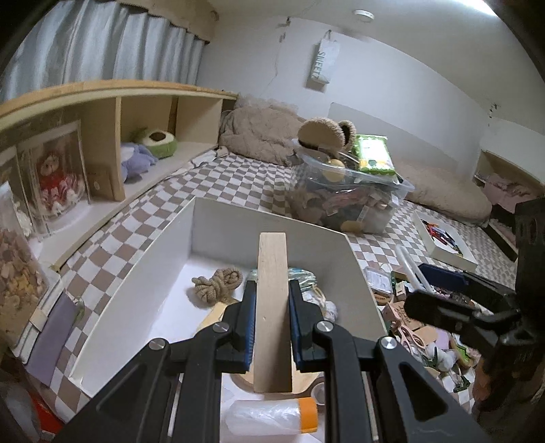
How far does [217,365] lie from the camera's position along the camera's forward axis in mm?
64

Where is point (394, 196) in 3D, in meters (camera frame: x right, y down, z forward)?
(0.389, -0.119, 0.569)

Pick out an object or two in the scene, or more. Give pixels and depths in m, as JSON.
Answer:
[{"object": "pale wooden rectangular block", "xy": [272, 306], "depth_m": 0.103}, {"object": "white open-topped cardboard box", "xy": [153, 279], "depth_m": 0.219}]

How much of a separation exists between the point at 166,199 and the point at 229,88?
1015 millimetres

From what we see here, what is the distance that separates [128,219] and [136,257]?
0.418 ft

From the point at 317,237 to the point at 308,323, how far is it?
0.273 metres

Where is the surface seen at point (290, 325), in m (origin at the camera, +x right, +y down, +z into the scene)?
(0.010, 0.045, 0.095)

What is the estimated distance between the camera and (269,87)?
1.070m

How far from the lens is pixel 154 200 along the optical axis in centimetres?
47.8

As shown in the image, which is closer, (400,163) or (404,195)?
(404,195)

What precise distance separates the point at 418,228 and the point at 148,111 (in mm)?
1250

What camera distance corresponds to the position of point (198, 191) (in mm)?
585

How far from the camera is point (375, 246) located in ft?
1.874

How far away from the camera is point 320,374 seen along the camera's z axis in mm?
206

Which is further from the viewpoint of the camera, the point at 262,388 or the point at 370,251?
the point at 370,251

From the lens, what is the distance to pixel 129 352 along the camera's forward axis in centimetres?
16.4

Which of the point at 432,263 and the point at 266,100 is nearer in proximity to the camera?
the point at 432,263

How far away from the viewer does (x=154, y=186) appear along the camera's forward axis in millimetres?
537
